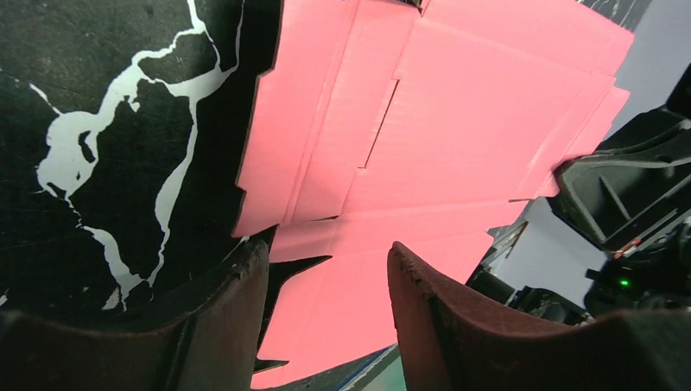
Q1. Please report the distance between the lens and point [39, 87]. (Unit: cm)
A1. Around 7.0cm.

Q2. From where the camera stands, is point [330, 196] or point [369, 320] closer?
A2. Looks like point [330, 196].

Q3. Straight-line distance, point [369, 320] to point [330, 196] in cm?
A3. Somewhere around 12.1cm.

